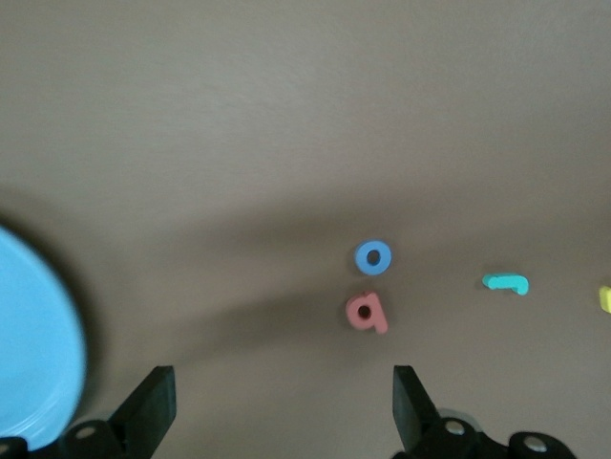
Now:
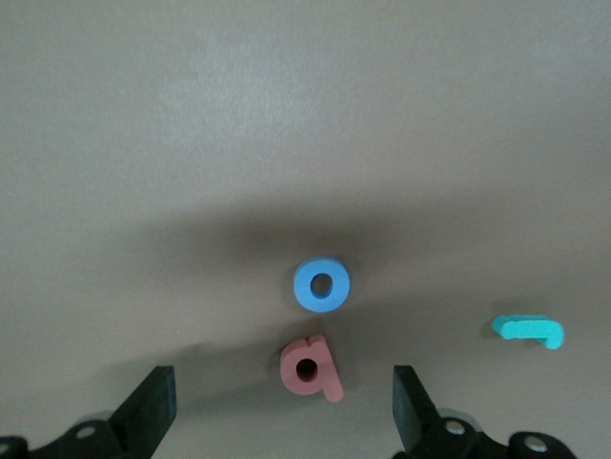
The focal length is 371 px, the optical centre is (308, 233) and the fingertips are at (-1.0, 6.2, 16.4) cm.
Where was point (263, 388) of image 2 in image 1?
[335, 326]
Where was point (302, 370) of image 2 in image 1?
[361, 313]
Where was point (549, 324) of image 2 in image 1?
[519, 278]
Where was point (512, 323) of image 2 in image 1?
[495, 279]
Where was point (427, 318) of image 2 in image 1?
[440, 277]
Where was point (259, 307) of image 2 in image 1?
[331, 273]
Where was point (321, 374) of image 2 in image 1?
[373, 315]
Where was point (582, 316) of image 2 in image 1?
[541, 272]
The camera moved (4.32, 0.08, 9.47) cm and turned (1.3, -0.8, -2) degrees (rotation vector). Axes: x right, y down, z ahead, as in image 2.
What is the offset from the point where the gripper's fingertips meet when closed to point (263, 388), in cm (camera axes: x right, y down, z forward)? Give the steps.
In image 1: (335, 326)
Lens distortion: small
Without the rotation = (335, 326) rotated by (-1.3, 0.8, 2) degrees = (337, 336)
Shift in x = 337 - 263 = 74 px
Pixels from centre = 337 - 308 = 29 px
Depth = (focal length * move right - pixels from centre * move ahead) / shift = (371 * 4.32 - 29 * 9.47) / 74 = (1602.72 - 274.63) / 74 = 1328.09 / 74 = 17.9 cm
Right of the camera = (x - centre x) * depth / focal length = (263 - 308) * 17.9 / 371 = -2.2 cm
Down from the camera = (y - centre y) * depth / focal length = (388 - 233) * 17.9 / 371 = 7.5 cm
From the fingertips = (right, down, depth) - fingertips = (-2.2, 7.5, 17.9) - (-1.0, 6.2, 16.4) = (-1.2, 1.3, 1.5) cm
Between the fingers? maybe
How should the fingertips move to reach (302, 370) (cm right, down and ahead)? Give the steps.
In image 1: (361, 313)
Lens distortion: small
Without the rotation = (361, 313) rotated by (-1.3, 0.8, 2) degrees = (364, 324)
Shift in x = 364 - 302 = 62 px
Pixels from centre = 364 - 308 = 56 px
Depth = (focal length * move right - pixels from centre * move ahead) / shift = (371 * 4.32 - 56 * 9.47) / 62 = (1602.72 - 530.32) / 62 = 1072.4 / 62 = 17.3 cm
Right of the camera = (x - centre x) * depth / focal length = (302 - 308) * 17.3 / 371 = -0.3 cm
Down from the camera = (y - centre y) * depth / focal length = (370 - 233) * 17.3 / 371 = 6.4 cm
From the fingertips = (right, down, depth) - fingertips = (-0.3, 6.4, 17.3) - (-1.0, 6.2, 16.4) = (0.7, 0.2, 0.9) cm
Between the fingers? maybe
